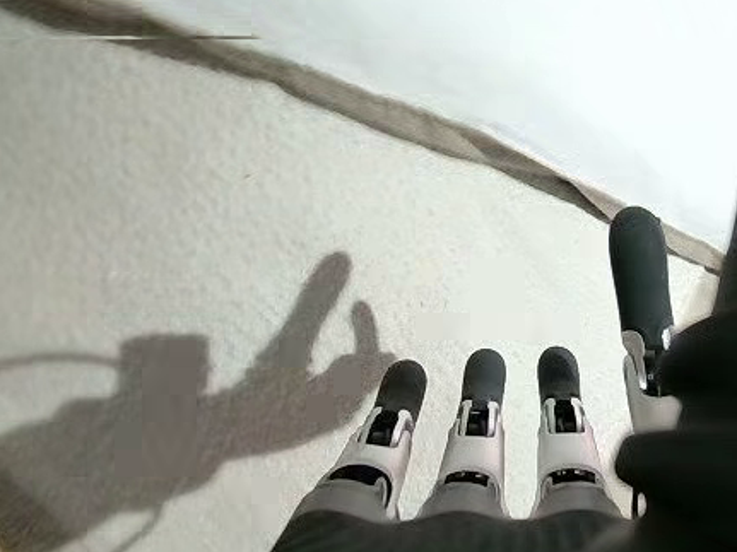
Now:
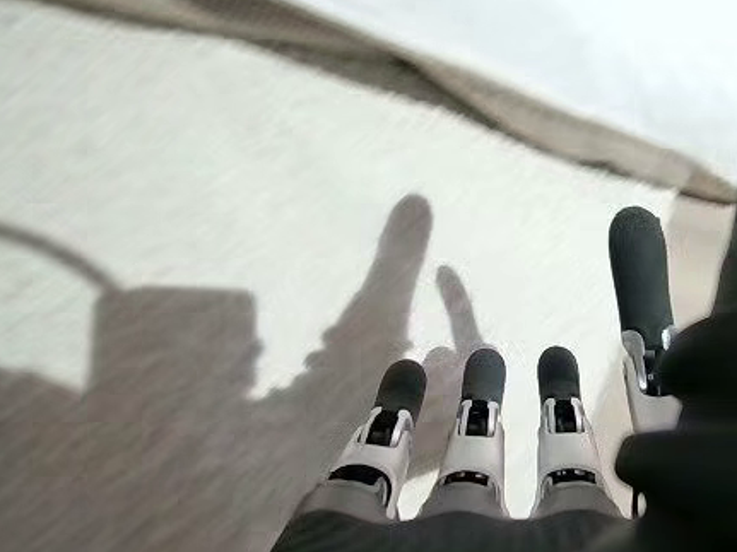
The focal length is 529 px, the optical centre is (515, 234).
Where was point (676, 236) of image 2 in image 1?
[713, 286]
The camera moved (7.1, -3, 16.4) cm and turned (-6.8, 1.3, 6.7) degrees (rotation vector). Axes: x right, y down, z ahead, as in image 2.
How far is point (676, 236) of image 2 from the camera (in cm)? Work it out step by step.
In image 1: (713, 286)
Lens distortion: small
Without the rotation = (713, 286) rotated by (6.8, -1.3, -6.7) degrees = (700, 201)
Disparity in y = 201 - 236 = -35 px
Pixels from centre = 201 - 234 = -33 px
Depth = (focal length · move down - pixels from centre · move ahead) / disparity = (529 · (-3) - (-33) · 16.4) / (-35) = (-1587 - (-541.2)) / (-35) = -1045.8 / (-35) = 29.9 cm
